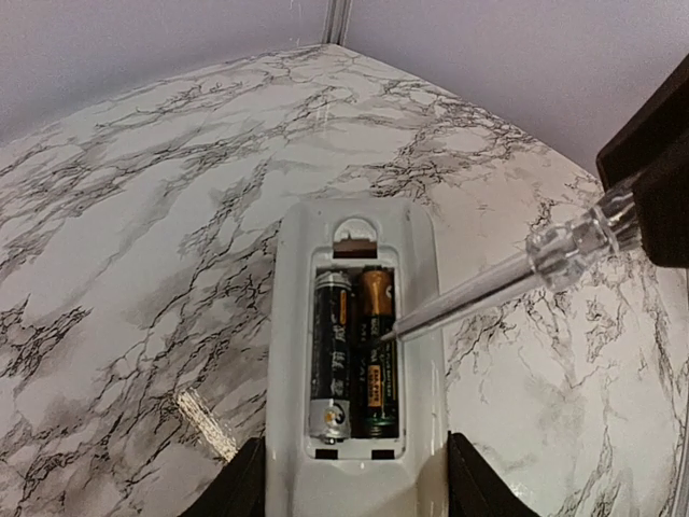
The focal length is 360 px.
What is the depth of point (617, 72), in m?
0.365
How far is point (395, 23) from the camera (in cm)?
55.5
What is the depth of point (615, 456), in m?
0.172
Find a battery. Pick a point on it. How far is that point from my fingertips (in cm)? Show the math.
Where the fingertips would meet: at (355, 455), depth ≈ 9.3 cm
Battery: at (328, 406), depth ≈ 8.0 cm
Ahead = object depth − fingertip depth = 8.0 − 9.3 = -1.3 cm
Right of the fingertips ≈ -0.6 cm
Down from the fingertips ≈ -2.1 cm
Straight-line distance = √(ahead² + right² + down²) = √((-1.3)² + (-0.6)² + (-2.1)²) = 2.5 cm
